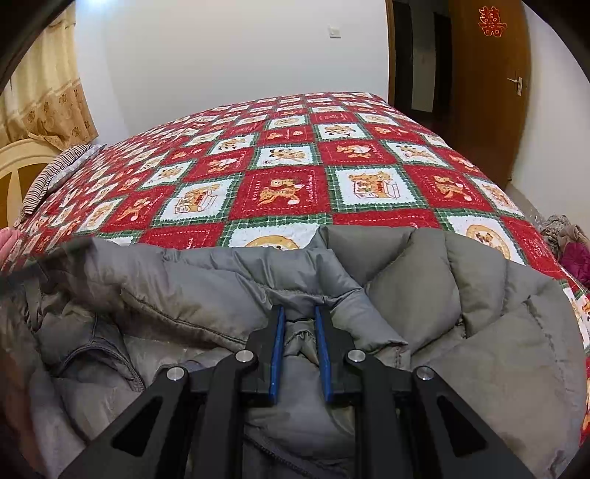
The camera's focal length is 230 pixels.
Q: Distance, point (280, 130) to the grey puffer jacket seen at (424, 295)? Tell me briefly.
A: My estimate is 0.390 m.
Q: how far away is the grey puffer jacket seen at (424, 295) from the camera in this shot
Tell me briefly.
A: Somewhere near 0.095 m.
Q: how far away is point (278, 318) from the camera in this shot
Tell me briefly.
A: 0.100 m.
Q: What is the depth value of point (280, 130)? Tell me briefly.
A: Around 0.383 m.
